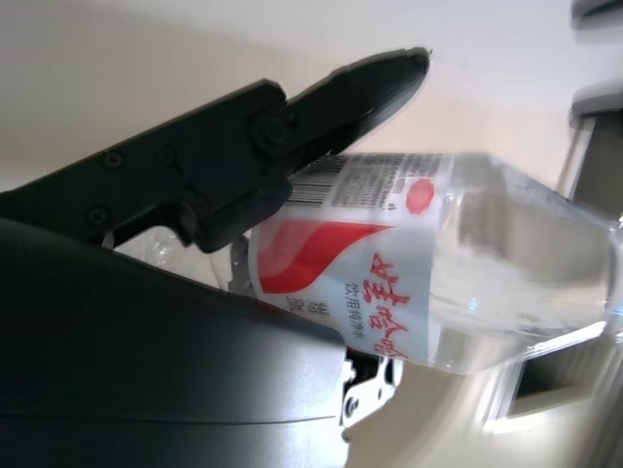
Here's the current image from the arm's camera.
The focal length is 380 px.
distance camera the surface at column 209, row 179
About 7.6 centimeters
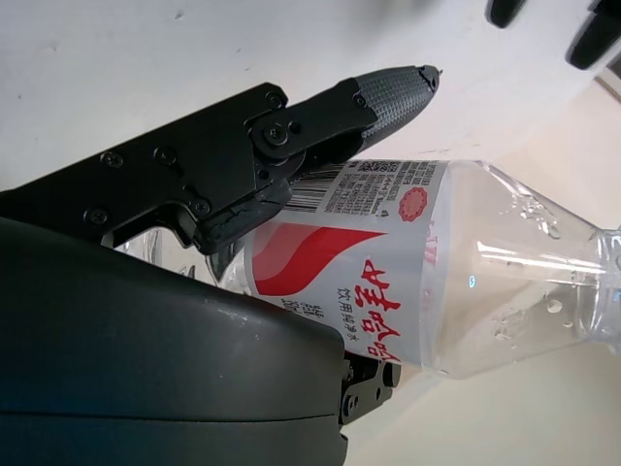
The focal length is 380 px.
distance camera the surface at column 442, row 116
About 40.9 centimeters
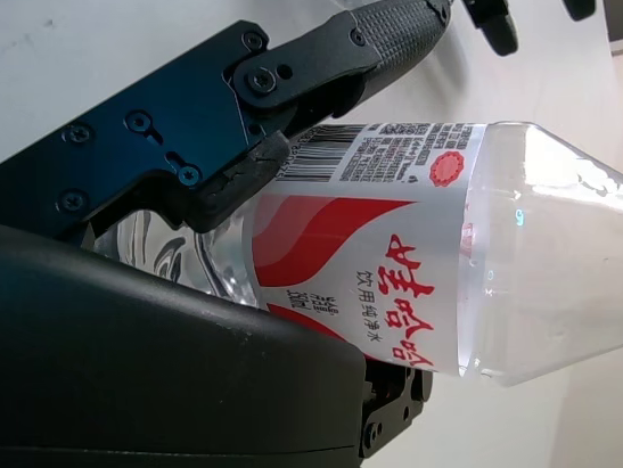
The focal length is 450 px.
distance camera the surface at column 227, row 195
About 8.0 centimeters
